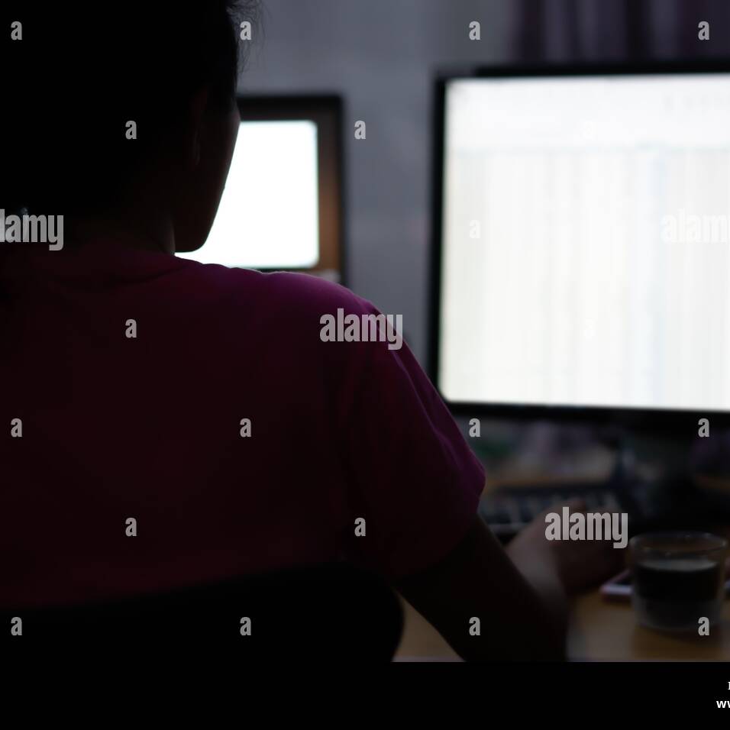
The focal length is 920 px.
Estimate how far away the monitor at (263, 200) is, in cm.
142.9
